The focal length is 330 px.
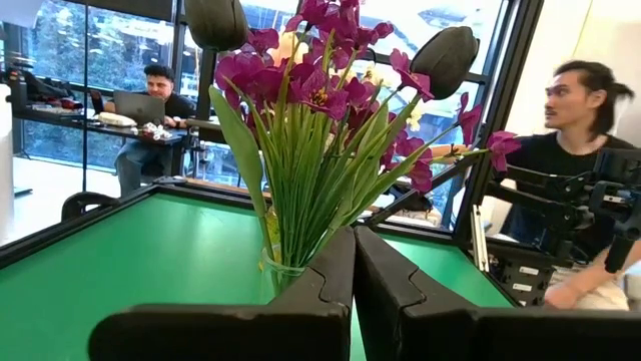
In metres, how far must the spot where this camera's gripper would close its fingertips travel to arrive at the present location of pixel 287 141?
0.117

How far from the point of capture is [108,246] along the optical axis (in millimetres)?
489

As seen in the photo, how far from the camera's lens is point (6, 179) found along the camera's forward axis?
1.791m

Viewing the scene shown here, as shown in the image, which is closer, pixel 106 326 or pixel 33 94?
pixel 106 326

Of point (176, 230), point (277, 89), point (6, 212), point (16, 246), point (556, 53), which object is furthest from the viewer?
point (556, 53)

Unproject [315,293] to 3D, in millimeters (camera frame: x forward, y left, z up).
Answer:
(62, 1, -21)

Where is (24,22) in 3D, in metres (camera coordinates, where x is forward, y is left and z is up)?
(2.810, 2.604, 1.401)

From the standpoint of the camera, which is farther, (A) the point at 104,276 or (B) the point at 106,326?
(A) the point at 104,276

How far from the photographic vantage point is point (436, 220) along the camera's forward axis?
0.865 metres

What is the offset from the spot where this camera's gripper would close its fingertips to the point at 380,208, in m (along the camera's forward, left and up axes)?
(0.688, -0.128, -0.041)

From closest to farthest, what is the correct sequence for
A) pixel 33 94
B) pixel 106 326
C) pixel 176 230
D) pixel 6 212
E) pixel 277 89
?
pixel 106 326, pixel 277 89, pixel 176 230, pixel 6 212, pixel 33 94

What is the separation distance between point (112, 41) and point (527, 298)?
3804 mm

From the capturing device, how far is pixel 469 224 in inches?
30.13

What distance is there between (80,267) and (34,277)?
0.152 feet

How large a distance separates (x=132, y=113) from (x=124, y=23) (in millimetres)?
1520

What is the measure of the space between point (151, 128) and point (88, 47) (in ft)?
6.125

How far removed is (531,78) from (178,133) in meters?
3.068

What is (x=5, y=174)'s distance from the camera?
1.775 meters

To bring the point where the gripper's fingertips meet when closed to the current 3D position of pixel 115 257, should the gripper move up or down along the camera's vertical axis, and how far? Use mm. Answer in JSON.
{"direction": "down", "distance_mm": 87}

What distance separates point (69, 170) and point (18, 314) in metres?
3.556

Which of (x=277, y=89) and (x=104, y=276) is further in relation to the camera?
(x=104, y=276)

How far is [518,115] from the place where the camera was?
3.076 metres

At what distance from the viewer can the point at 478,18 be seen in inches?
130.03

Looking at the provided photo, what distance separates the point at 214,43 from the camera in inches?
7.79

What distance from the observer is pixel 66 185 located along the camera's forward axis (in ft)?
9.434

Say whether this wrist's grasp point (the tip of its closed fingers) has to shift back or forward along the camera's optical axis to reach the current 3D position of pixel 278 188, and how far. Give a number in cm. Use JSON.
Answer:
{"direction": "forward", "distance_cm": 11.8}

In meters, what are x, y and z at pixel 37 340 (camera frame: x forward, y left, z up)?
(0.307, 0.273, -0.149)
